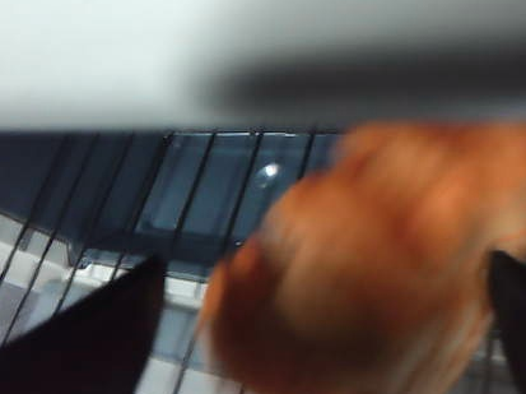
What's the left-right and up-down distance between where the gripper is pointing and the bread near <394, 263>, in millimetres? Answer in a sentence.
Jog 12 mm right and 7 mm up.
